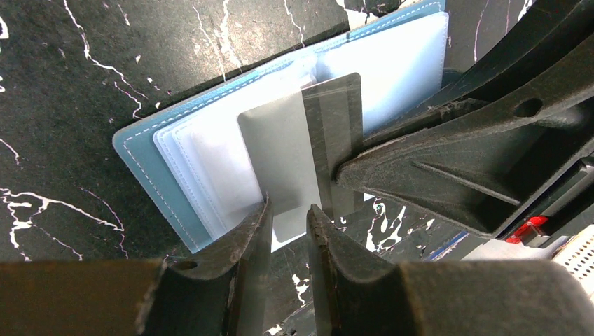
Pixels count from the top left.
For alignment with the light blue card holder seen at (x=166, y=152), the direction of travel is left.
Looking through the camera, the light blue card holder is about 11.4 cm away.
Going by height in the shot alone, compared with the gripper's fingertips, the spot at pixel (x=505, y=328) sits lower.
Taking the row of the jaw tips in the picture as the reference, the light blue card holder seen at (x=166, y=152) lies above it.
